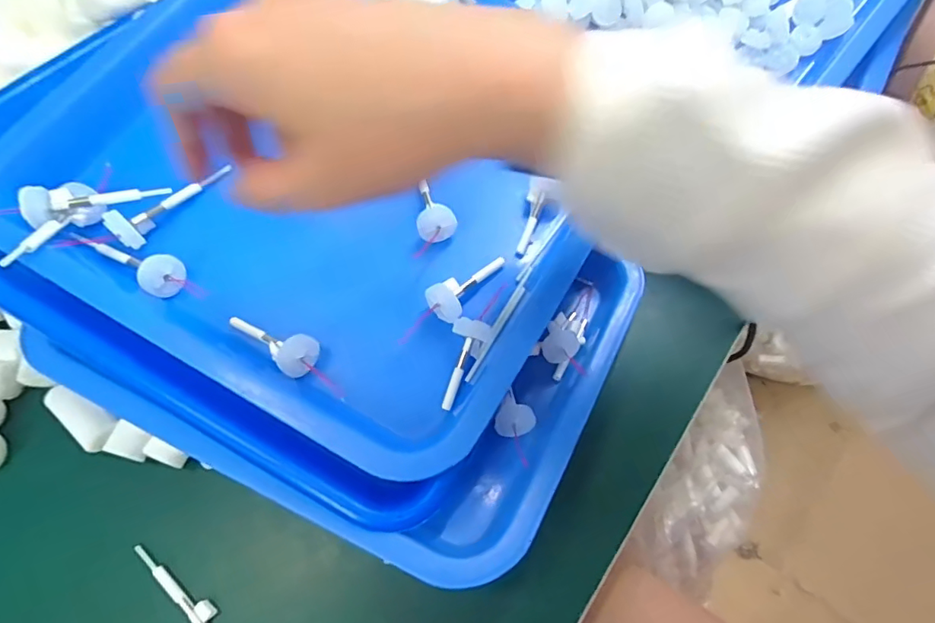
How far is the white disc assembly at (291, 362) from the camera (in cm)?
25.7
